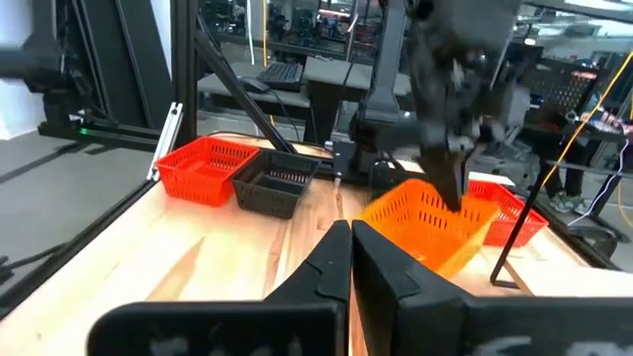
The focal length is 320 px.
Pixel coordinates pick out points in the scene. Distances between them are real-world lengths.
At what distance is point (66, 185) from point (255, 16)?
227.6cm

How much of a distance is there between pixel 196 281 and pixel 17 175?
2318mm

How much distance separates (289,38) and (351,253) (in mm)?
3505

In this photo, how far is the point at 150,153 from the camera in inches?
25.12

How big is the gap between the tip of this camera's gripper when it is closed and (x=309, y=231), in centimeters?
36.9

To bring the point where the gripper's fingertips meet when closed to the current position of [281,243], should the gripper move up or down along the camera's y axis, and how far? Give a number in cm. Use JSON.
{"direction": "down", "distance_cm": 7.0}

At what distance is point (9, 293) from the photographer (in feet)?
0.98

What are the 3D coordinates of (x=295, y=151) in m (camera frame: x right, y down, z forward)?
(-0.054, -0.054, 0.649)

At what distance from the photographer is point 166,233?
41.6 centimetres

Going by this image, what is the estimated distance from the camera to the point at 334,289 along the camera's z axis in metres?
0.06

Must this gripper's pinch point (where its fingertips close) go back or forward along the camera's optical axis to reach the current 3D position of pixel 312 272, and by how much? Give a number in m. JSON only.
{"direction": "back", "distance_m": 0.041}

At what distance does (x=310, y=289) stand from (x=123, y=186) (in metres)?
2.31

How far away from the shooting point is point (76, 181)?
1.97 metres

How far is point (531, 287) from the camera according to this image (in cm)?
36.3

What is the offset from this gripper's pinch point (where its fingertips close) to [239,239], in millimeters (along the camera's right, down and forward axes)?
(-121, 63, 321)

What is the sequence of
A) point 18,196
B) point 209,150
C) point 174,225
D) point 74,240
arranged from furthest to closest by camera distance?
point 18,196, point 209,150, point 174,225, point 74,240

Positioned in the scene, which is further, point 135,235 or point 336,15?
point 336,15

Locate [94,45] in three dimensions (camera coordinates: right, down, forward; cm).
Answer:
(-159.5, -93.1, 222.6)

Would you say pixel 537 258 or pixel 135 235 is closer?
pixel 135 235

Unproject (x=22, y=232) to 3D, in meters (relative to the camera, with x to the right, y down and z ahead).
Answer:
(-1.428, 0.257, 1.513)

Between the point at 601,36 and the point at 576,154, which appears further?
the point at 601,36

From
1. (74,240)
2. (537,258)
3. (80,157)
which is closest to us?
(74,240)

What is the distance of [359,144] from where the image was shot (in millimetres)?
642

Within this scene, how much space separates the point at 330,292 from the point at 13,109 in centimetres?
313.7

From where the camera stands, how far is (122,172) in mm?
2152

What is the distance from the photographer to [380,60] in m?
0.56

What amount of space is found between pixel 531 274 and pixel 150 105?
2958 mm
